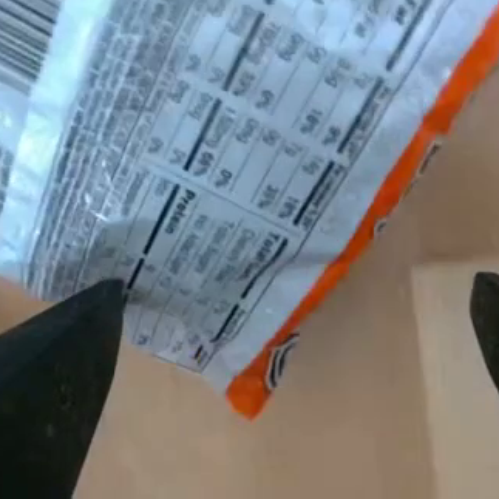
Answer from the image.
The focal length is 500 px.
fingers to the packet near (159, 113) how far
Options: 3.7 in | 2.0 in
2.0 in
